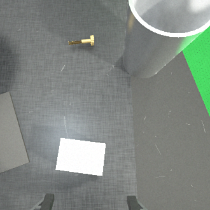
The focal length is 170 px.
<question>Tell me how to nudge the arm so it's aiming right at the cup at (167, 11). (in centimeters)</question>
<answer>Right by 7.7 centimetres / up by 16.7 centimetres</answer>
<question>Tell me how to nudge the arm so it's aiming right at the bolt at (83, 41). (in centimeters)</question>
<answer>Left by 1.1 centimetres / up by 14.5 centimetres</answer>
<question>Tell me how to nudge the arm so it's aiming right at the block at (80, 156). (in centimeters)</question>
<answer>Left by 0.9 centimetres / up by 3.3 centimetres</answer>
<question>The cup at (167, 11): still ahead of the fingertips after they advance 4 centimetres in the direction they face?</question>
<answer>Yes</answer>
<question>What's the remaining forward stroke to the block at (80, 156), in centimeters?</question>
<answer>1.5 centimetres</answer>
